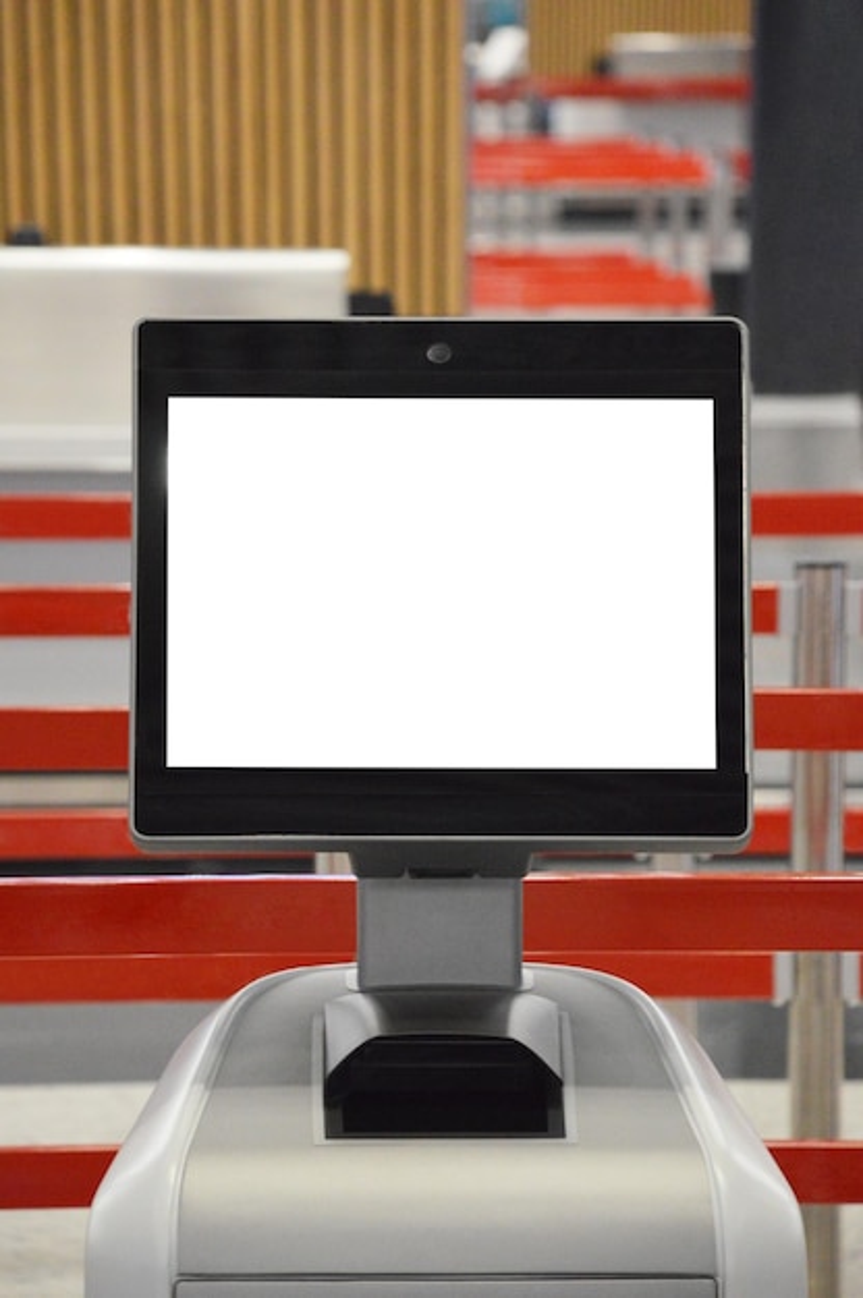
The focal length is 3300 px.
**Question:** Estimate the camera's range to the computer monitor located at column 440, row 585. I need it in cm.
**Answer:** About 200.1 cm.

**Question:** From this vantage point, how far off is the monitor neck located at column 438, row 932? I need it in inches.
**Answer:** About 80.3 in.

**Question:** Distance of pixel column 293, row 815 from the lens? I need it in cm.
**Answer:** About 199.5 cm.

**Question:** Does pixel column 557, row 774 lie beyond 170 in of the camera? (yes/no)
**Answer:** No.

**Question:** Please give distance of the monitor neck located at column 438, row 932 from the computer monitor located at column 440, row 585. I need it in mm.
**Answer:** About 217 mm.

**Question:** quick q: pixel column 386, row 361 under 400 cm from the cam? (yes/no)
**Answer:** Yes.

